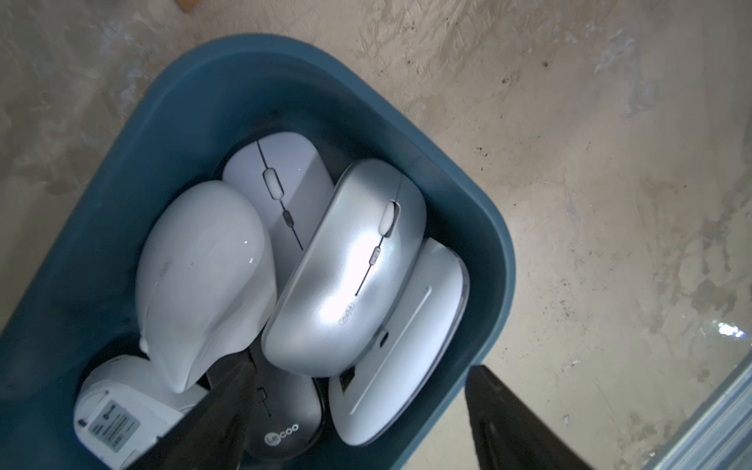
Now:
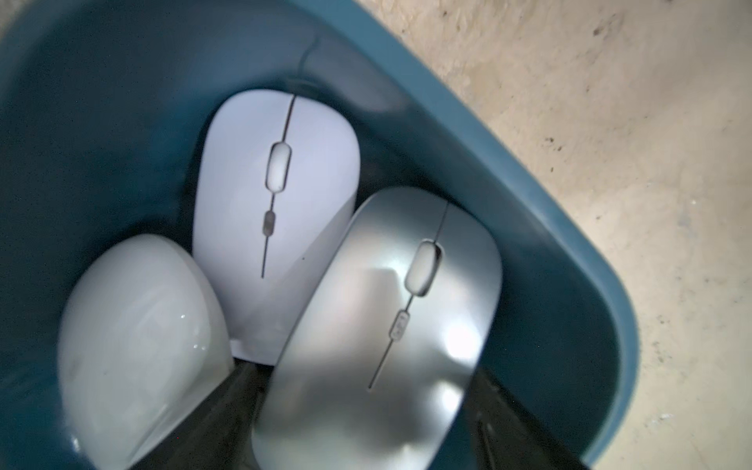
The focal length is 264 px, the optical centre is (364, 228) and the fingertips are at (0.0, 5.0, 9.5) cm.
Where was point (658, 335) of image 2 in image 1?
[563, 294]
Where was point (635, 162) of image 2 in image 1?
[535, 166]
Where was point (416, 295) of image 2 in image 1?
[384, 236]
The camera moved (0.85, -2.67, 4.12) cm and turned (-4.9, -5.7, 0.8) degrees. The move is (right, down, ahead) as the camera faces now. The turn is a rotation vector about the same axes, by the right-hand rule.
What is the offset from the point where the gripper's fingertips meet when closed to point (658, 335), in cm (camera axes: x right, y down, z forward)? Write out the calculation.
Match in image 1: (563, 294)
Lens distortion: small
With the camera's turn undone = (563, 294) rotated by (4.9, 5.7, -0.8) degrees = (604, 272)
Parallax in y = 272 - 335 = -63 px
Pixels from centre = 272 - 228 = 44 px
Depth = (focal length · move down - pixels from centre · move ahead) / parallax = (264 · (-2.67) - 44 · 4.12) / (-63) = (-704.88 - 181.28) / (-63) = -886.16 / (-63) = 14.1 cm
Right of the camera ≈ 15.8 cm
Down from the camera ≈ 5.4 cm
Offset = (right, down, depth) - fingertips = (15.8, 5.4, 14.1) - (0.0, 5.0, 9.5) = (15.8, 0.4, 4.6) cm
Between the fingers? no
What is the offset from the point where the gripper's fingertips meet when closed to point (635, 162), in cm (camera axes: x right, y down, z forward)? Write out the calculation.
Match in image 1: (535, 166)
Lens distortion: small
With the camera's turn undone = (535, 166) rotated by (4.9, 5.7, -0.8) degrees = (579, 133)
Parallax in x = 579 - 635 = -56 px
Pixels from centre = 579 - 364 = 215 px
Depth = (focal length · move right - pixels from centre · move ahead) / parallax = (264 · 0.85 - 215 · 4.12) / (-56) = (224.4 - 885.8) / (-56) = -661.4 / (-56) = 11.8 cm
Right of the camera ≈ 12.2 cm
Down from the camera ≈ -2.8 cm
Offset = (right, down, depth) - fingertips = (12.2, -2.8, 11.8) - (0.0, 5.0, 9.5) = (12.2, -7.8, 2.3) cm
Between the fingers? no
